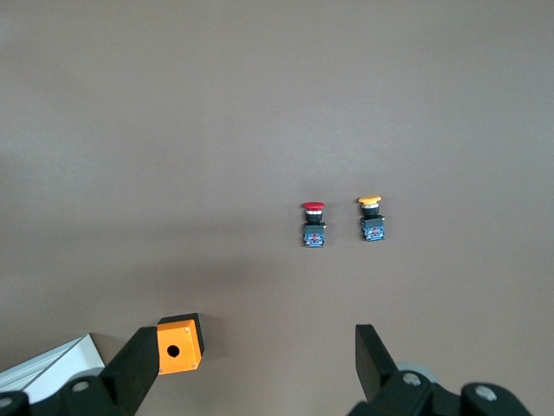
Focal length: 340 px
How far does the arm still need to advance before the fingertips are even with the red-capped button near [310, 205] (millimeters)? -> The red-capped button near [310, 205]: 428 millimeters.
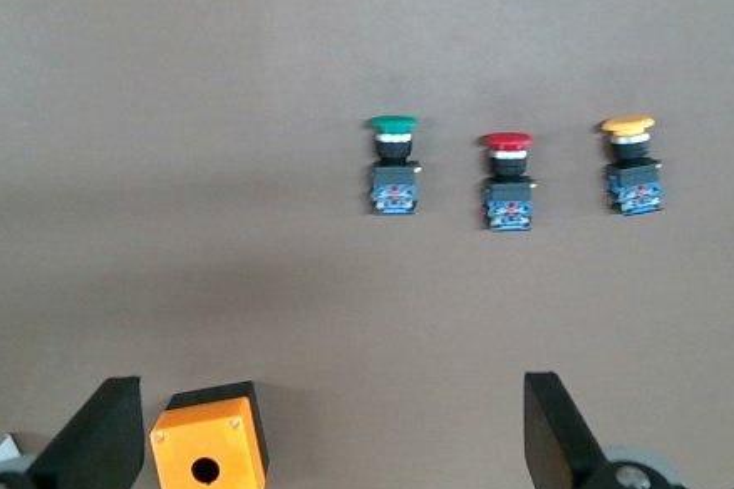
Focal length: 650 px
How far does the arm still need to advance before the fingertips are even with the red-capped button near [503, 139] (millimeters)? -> The red-capped button near [503, 139]: 360 millimeters.
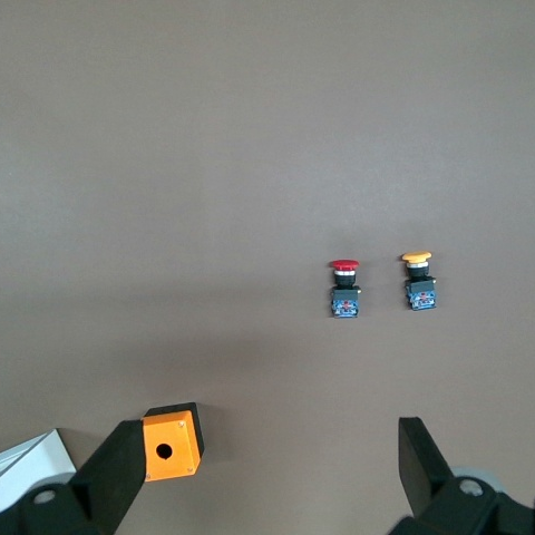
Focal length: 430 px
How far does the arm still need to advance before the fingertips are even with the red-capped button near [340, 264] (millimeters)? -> The red-capped button near [340, 264]: 428 millimeters.
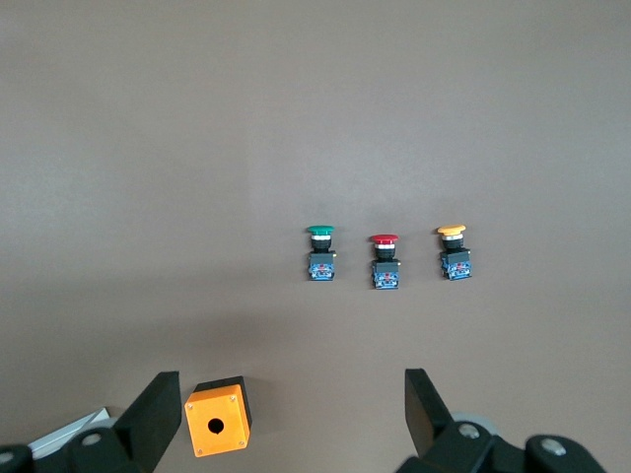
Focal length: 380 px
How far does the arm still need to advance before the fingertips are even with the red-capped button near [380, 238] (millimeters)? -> The red-capped button near [380, 238]: 388 millimeters.
